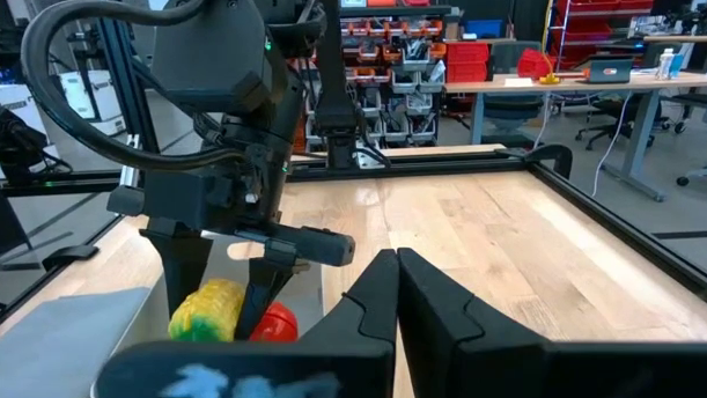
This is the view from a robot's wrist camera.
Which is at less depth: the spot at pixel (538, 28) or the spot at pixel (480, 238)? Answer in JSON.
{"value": "spot at pixel (480, 238)"}
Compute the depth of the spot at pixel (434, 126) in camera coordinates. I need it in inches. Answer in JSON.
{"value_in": 90.1}
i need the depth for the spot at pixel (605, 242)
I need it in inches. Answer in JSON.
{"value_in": 18.6}
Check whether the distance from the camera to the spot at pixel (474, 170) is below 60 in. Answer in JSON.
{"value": true}
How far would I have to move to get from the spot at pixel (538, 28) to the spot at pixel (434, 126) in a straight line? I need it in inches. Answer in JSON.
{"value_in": 84.2}
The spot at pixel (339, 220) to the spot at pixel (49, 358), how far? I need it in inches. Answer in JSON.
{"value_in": 13.9}
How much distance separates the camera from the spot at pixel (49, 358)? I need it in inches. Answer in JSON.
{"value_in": 12.3}
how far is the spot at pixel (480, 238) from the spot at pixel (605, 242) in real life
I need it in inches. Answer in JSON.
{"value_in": 6.2}
